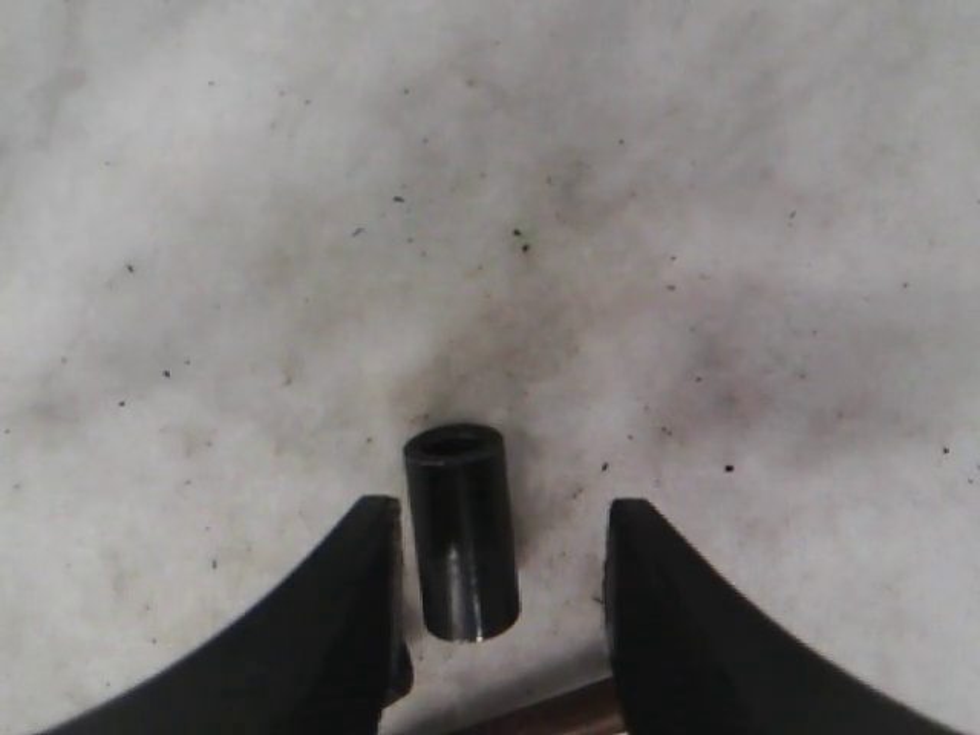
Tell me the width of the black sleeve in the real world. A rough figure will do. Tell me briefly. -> Side to side, the width of the black sleeve is about 2 centimeters.
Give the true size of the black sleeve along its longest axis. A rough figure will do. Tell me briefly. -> From one end to the other, the black sleeve is roughly 4 centimeters.
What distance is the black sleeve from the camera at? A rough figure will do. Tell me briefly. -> The black sleeve appears at a camera distance of 13 centimeters.
